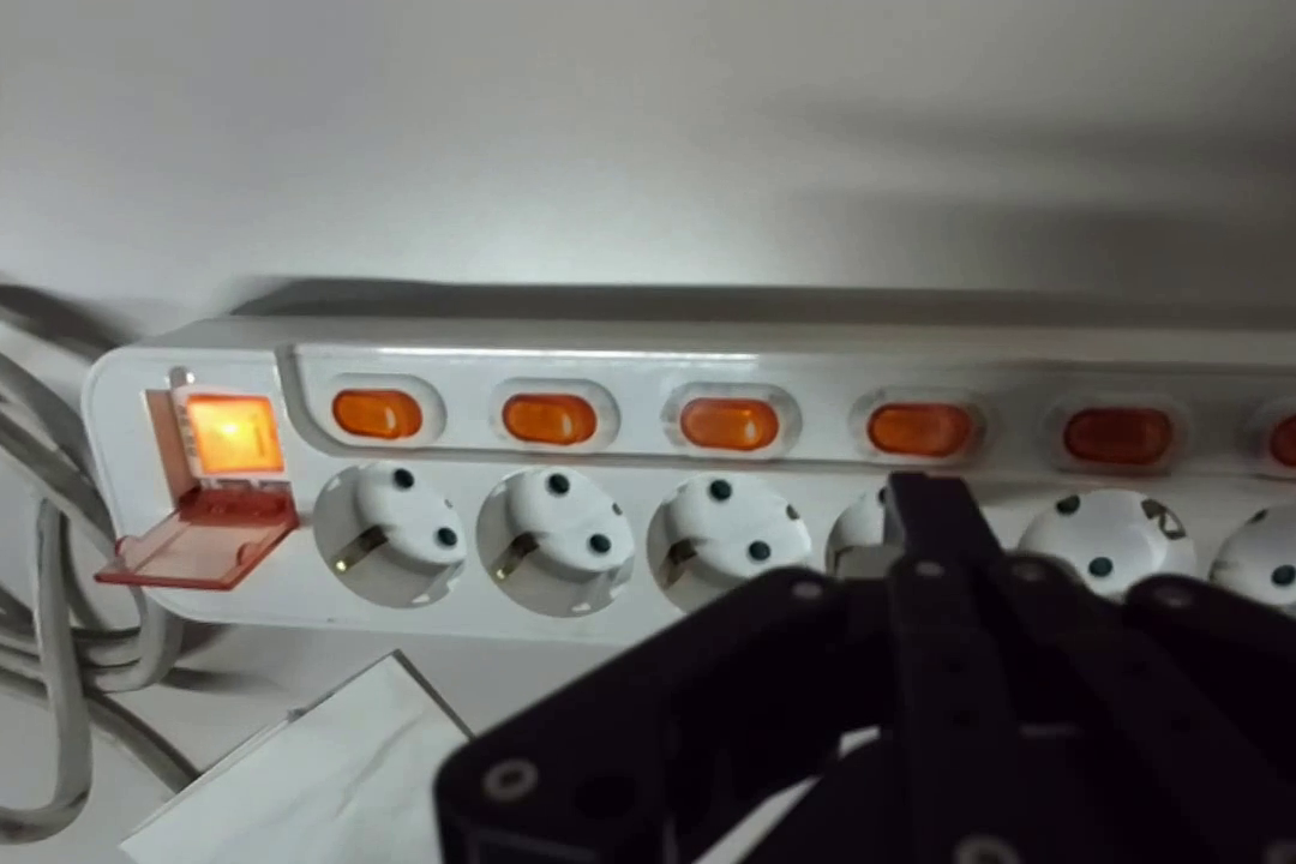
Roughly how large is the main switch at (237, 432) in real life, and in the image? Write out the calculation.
Physical span ≈ 2.1 cm
Opposite edges: (192, 435), (276, 431)
Span in pixels = √((276 − 192)² + (435 − 431)²) = 84 px
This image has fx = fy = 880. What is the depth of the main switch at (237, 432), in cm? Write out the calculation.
Depth = focal length × physical span ÷ span in pixels = 880 × 2.1 ÷ 84 = 22.0 cm
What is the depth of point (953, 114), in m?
0.205
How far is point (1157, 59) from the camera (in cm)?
19.7
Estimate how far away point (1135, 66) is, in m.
0.198
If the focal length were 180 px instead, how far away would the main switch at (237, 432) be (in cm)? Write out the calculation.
Depth = focal length × physical span ÷ span in pixels = 180 × 2.1 ÷ 84 = 4.5 cm
